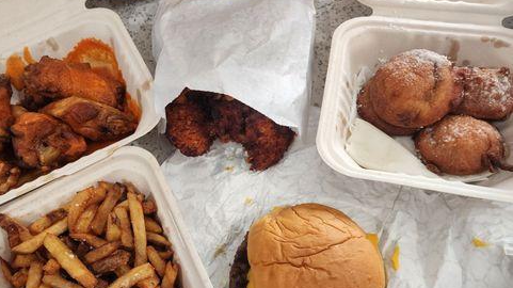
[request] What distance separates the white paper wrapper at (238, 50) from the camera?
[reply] 62.7 cm
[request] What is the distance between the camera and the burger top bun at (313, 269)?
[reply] 54.8 cm
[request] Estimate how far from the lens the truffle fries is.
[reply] 57.3 cm
